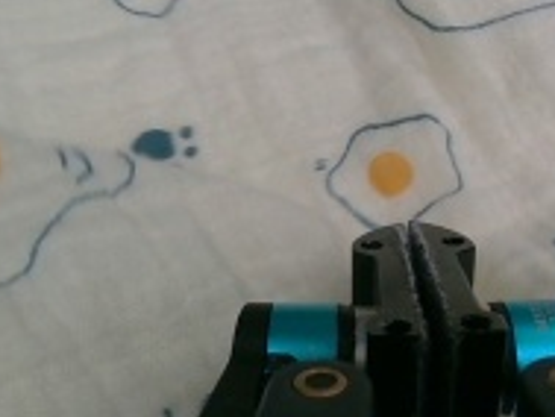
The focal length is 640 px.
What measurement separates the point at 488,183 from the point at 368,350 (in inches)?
2.73

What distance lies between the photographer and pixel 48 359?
130 millimetres

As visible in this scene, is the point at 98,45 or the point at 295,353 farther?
the point at 98,45

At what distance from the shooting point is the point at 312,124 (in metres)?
0.15

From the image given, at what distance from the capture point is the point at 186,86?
16.0cm

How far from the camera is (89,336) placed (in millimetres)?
131

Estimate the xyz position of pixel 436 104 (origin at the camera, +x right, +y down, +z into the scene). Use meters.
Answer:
(0.036, -0.024, 0.145)

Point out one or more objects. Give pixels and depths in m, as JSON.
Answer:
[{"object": "cloth", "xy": [160, 268], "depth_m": 0.136}]

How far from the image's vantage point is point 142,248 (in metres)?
0.14

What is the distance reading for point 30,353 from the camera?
132 mm

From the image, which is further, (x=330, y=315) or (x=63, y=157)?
(x=63, y=157)

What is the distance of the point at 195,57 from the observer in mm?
164

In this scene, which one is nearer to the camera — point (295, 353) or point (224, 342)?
point (295, 353)

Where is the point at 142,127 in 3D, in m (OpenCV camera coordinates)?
(-0.031, -0.019, 0.156)

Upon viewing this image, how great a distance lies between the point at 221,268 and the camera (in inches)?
5.26

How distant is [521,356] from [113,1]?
0.479ft

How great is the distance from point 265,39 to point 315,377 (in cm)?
11.1

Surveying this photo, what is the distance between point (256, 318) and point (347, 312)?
0.49 inches
